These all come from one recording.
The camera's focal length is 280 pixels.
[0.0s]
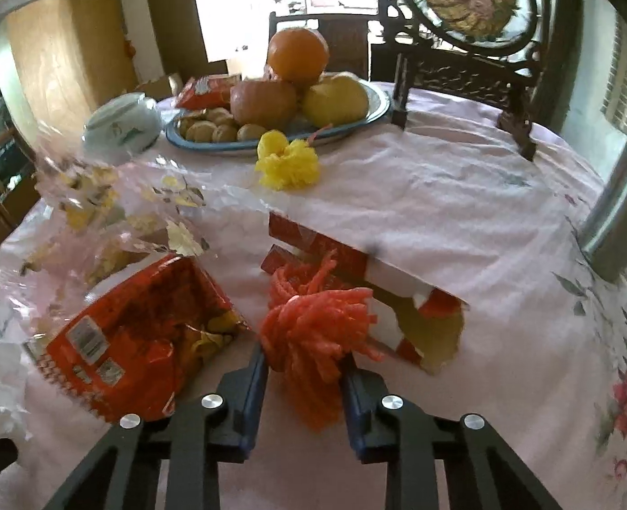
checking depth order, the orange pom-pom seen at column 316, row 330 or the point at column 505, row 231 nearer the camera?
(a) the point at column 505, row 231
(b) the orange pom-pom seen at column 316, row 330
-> (b) the orange pom-pom seen at column 316, row 330
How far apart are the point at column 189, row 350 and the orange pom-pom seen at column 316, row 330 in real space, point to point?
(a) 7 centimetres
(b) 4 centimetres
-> (a) 7 centimetres
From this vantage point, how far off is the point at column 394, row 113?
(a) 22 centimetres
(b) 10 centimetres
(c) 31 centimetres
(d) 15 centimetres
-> (c) 31 centimetres
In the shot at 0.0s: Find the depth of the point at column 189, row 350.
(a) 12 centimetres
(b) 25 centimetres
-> (a) 12 centimetres
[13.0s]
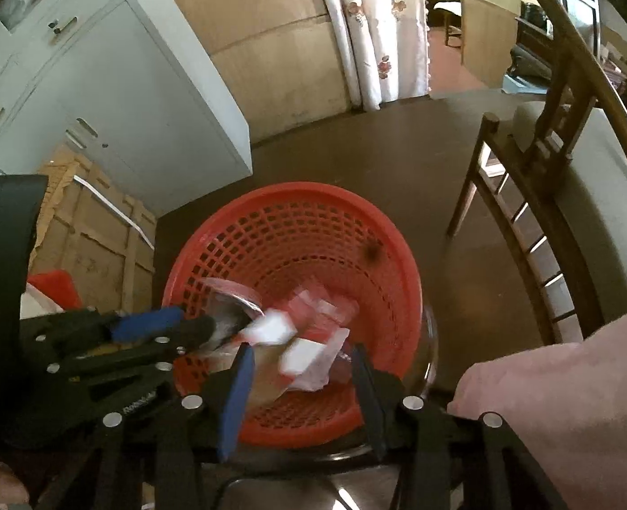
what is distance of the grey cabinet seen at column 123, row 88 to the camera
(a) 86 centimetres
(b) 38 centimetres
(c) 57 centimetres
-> (c) 57 centimetres
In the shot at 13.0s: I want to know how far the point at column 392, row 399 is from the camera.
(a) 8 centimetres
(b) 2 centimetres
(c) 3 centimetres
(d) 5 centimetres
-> (a) 8 centimetres
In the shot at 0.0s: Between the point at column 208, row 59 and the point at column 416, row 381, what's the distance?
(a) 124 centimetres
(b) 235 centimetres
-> (b) 235 centimetres
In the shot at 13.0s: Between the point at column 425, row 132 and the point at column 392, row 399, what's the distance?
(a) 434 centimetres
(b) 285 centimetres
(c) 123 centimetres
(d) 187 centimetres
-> (c) 123 centimetres
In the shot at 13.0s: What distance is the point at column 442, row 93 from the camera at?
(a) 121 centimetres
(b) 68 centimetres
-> (a) 121 centimetres
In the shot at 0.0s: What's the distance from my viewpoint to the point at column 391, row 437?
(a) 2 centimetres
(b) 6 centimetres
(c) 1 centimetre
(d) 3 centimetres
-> (b) 6 centimetres
